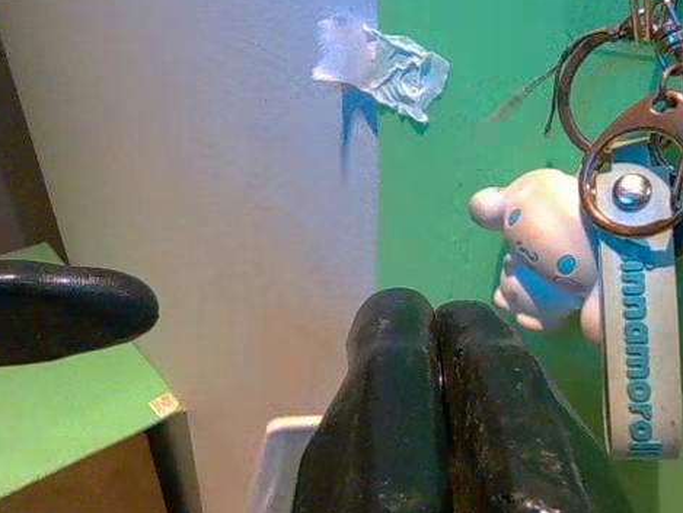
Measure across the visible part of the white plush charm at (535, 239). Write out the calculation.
True size ~ 4.0 cm
Endpoints: (518, 177), (559, 327)
Apparent size = sqrt((559 - 518)**2 + (327 - 177)**2) = 156 px
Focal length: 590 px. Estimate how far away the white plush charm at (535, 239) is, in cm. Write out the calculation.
Depth = focal length * true size / apparent size = 590 * 4.0 / 156 = 15.1 cm
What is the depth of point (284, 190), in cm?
29.9
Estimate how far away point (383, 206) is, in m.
0.231
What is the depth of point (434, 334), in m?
0.086
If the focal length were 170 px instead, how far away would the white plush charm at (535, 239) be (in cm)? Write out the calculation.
Depth = focal length * true size / apparent size = 170 * 4.0 / 156 = 4.4 cm
